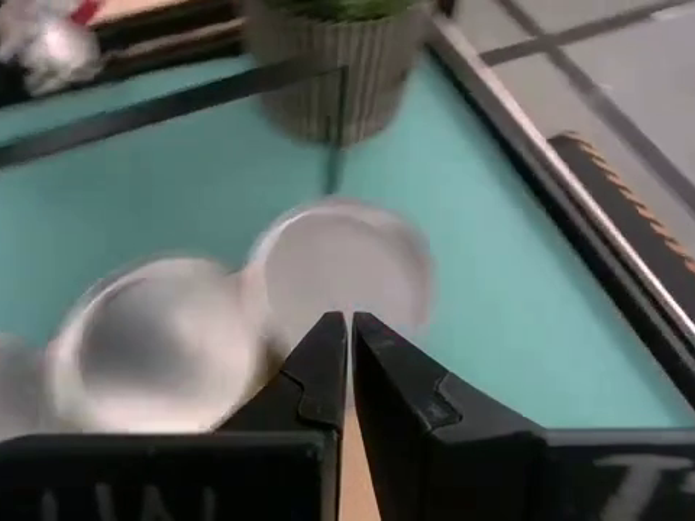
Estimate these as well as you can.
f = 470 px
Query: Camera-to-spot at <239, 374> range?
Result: 0.142 metres
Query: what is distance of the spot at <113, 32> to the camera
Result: 0.379 metres
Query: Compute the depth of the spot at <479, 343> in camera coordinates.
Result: 0.306 metres
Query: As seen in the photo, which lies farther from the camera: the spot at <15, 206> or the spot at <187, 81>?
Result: the spot at <187, 81>
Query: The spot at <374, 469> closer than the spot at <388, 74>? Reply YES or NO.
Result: YES
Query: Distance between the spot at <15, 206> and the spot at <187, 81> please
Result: 0.168 metres
